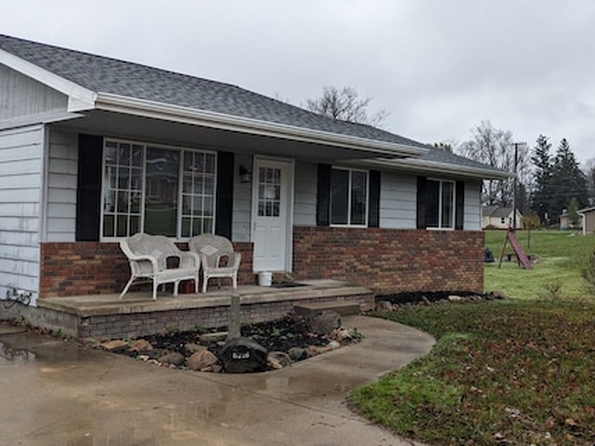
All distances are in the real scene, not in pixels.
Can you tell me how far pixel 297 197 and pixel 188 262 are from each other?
311 cm

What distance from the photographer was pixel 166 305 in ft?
26.7

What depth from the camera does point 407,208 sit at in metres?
13.9

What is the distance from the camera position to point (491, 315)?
35.5 ft

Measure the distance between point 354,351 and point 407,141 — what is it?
6.21m

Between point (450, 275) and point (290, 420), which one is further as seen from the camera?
point (450, 275)

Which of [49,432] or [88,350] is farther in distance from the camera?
[88,350]

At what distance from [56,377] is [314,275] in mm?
6521

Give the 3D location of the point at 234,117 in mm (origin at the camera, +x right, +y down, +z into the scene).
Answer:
(-823, -1386, 8367)

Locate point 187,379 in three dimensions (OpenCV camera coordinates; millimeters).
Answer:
(-1033, 1472, 6077)

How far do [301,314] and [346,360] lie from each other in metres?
2.52

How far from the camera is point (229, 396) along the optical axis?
551 cm

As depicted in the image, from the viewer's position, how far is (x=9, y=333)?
26.5 ft

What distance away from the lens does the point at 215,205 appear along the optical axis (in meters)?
10.2

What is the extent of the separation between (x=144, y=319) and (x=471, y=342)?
4159 mm

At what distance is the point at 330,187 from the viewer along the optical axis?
485 inches

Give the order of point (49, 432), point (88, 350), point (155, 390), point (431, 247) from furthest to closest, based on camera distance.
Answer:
point (431, 247) > point (88, 350) > point (155, 390) > point (49, 432)

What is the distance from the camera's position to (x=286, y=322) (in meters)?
9.43

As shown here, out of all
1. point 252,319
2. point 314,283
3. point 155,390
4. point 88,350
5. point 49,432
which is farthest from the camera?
point 314,283

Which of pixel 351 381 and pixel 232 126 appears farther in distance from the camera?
pixel 232 126

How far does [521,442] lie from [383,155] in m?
7.30

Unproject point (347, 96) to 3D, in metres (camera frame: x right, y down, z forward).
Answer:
(3.64, -9.13, 45.74)

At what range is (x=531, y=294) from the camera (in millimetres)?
18117
